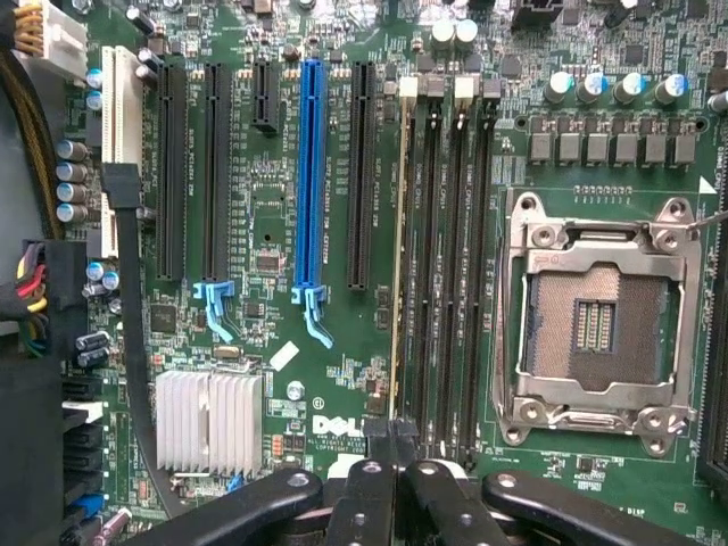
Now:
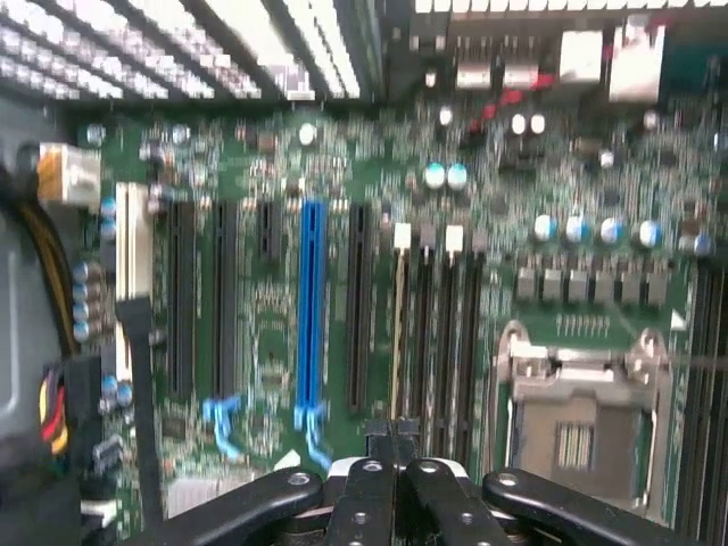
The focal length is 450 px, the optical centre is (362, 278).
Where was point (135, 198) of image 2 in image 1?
[123, 62]
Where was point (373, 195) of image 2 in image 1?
[377, 60]
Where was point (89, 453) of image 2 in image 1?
[72, 340]
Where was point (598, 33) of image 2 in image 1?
out of view
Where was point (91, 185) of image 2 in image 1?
[76, 52]
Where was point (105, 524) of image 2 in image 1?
[89, 421]
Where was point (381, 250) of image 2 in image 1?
[385, 118]
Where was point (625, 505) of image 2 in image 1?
[649, 389]
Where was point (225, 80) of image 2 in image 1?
out of view
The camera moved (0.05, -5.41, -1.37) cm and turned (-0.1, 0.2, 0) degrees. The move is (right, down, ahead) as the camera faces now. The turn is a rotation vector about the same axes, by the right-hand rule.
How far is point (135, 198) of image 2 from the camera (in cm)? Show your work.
In image 1: (123, 62)
Lens distortion: small
With the camera's turn undone = (123, 62) rotated by (0.1, -0.2, 0) degrees = (121, 61)
Parallax in y = 61 - 198 = -137 px
Pixels from centre = 61 - 278 = -217 px
Depth = (focal length * move down - pixels from centre * move ahead) / parallax = (450 * (-5.41) - (-217) * (-1.37)) / (-137) = (-2434.5 - 297.29) / (-137) = -2731.79 / (-137) = 19.9 cm
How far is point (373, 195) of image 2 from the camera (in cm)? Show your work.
In image 1: (377, 60)
Lens distortion: small
With the camera's turn undone = (377, 60) rotated by (0.1, -0.2, 0) degrees = (375, 59)
Parallax in y = 59 - 195 = -136 px
Pixels from centre = 59 - 278 = -219 px
Depth = (focal length * move down - pixels from centre * move ahead) / parallax = (450 * (-5.41) - (-219) * (-1.37)) / (-136) = (-2434.5 - 300.03) / (-136) = -2734.53 / (-136) = 20.1 cm
